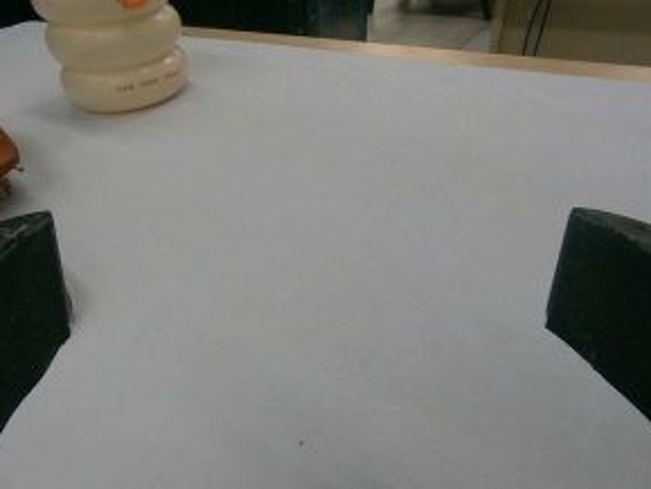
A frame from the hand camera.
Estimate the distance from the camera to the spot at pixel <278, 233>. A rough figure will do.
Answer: about 23 cm
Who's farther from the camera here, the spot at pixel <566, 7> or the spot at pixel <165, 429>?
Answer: the spot at pixel <566, 7>
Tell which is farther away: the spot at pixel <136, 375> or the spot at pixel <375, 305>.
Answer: the spot at pixel <375, 305>
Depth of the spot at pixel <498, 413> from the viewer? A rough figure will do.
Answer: about 16 cm
